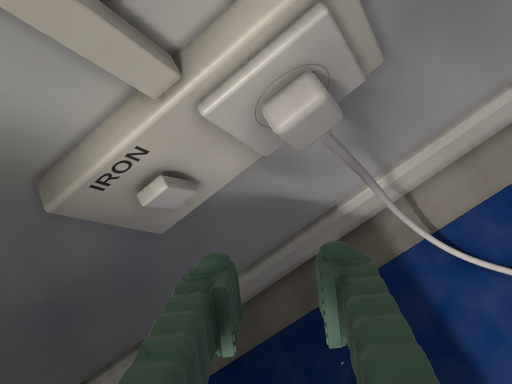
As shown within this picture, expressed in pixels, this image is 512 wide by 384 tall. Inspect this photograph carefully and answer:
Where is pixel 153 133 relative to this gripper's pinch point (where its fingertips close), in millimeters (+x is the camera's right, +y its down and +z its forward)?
(-67, -81, 19)

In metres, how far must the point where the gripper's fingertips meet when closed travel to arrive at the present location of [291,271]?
0.469

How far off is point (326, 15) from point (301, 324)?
0.524 m

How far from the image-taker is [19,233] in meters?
0.308

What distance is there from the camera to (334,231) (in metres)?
0.622

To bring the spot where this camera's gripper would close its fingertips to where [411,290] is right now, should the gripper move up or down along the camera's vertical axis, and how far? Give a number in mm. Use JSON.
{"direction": "down", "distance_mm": 83}

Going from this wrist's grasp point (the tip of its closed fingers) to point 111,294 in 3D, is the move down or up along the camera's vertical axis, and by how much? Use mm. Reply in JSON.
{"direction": "down", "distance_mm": 57}

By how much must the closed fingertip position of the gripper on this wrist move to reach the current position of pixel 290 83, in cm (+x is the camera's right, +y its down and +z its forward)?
(0.7, -10.8, 1.8)

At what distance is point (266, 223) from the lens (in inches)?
20.23

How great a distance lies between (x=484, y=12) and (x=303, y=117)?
22.0 cm

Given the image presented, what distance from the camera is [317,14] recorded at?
22.1cm

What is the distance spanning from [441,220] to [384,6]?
391 mm

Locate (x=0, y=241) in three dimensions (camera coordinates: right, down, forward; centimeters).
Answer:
(-17.2, 3.3, 30.5)

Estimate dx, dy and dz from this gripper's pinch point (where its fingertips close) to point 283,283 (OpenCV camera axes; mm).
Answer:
(31, 90, 463)

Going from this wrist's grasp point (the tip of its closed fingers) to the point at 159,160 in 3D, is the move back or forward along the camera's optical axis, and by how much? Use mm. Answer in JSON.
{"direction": "forward", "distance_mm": 43}

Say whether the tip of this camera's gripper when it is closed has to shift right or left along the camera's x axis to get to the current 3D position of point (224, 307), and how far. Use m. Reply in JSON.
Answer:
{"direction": "left", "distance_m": 0.025}

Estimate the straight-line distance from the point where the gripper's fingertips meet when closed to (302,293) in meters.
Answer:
0.462

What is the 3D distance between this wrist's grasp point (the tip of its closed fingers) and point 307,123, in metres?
0.091

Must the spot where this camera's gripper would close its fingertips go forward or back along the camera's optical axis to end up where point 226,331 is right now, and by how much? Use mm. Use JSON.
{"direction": "back", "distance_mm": 32}

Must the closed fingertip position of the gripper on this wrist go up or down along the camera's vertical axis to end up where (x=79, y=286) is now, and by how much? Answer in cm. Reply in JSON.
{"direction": "down", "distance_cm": 3.8}
